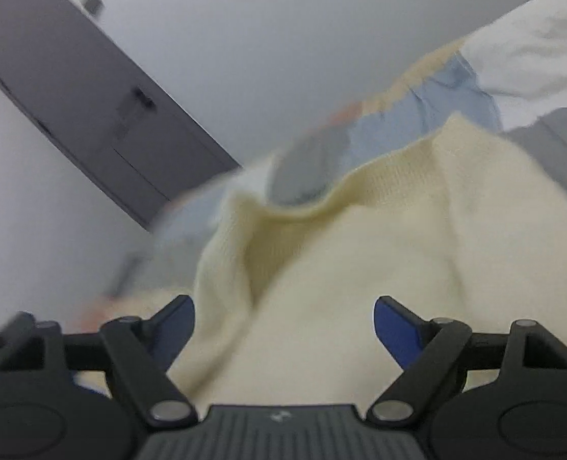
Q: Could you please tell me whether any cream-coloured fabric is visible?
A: Yes, there is cream-coloured fabric in view.
Q: Let me know the depth of point <13, 449>. Answer in centimeters. Just the number.
A: 4
Q: Camera distance of the spot at pixel <83, 101>? Answer in centimeters. Just the number.
A: 174
Q: camera to point <189, 243> distance pls
Answer in centimeters. Just the number.
A: 82
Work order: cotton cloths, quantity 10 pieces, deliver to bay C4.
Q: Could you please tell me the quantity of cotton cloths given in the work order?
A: 10 pieces
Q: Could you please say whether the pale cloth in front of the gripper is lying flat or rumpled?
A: Rumpled
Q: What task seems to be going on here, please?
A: Handling cloth or laundry
Q: Find the distance between point <50, 109> and the spot at pixel <83, 101>. Answer in centimeters. Just the number.
A: 37
